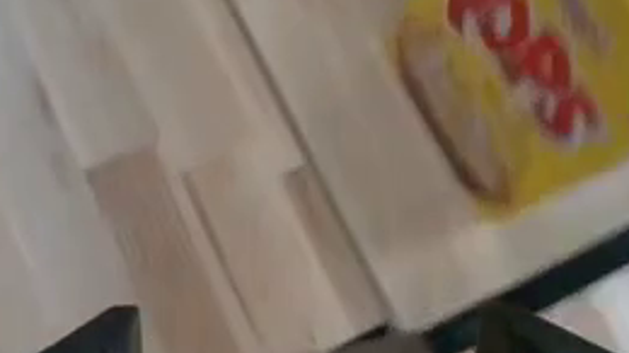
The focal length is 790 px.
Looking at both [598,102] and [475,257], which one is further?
[475,257]

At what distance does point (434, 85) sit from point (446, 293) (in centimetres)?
6.7

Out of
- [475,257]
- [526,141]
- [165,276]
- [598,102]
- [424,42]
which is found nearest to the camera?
[598,102]

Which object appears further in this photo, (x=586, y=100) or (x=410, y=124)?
(x=410, y=124)

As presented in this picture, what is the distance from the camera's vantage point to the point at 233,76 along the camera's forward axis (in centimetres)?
42.5

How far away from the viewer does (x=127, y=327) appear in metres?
0.095

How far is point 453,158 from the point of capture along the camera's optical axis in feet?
0.863

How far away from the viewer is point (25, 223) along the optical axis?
38.6 cm

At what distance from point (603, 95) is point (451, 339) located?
8.3cm

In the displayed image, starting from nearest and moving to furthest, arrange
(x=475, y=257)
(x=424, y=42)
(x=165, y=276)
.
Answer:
(x=424, y=42)
(x=475, y=257)
(x=165, y=276)

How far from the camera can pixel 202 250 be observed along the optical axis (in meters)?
0.398

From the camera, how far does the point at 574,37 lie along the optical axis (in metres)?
0.179

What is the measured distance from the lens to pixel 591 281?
0.768ft

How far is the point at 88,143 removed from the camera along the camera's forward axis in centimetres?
40.2

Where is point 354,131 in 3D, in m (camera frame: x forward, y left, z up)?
(0.268, -0.013, 0.015)

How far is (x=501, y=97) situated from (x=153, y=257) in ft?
0.751

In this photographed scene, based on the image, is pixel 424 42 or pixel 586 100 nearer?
pixel 586 100

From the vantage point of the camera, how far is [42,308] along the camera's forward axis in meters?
0.377

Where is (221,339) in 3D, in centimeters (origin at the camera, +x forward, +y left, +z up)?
(38.9, 4.7, -8.2)

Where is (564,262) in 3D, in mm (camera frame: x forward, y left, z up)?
(237, -73, -26)

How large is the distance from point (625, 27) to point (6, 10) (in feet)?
1.127

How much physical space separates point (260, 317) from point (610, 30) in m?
0.264

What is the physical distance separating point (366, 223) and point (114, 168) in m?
0.186
